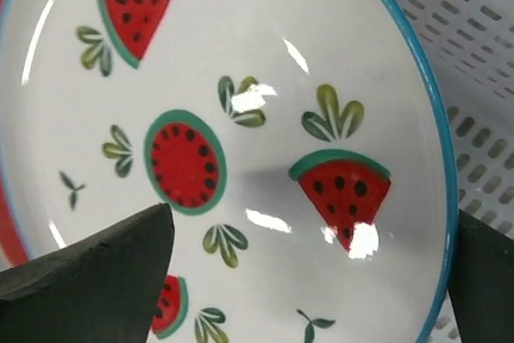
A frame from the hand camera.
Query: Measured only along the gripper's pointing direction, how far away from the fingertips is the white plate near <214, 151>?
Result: ~2.5 centimeters.
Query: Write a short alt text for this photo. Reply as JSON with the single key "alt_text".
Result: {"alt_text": "Close-up of a glossy white plate with a blue rim, decorated with red watermelon pieces and green leaves, with dark gripper fingers at the lower edges."}
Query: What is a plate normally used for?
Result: Serving or holding food
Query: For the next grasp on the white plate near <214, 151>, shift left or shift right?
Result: Left.
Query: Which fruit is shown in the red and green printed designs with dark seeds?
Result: Watermelon
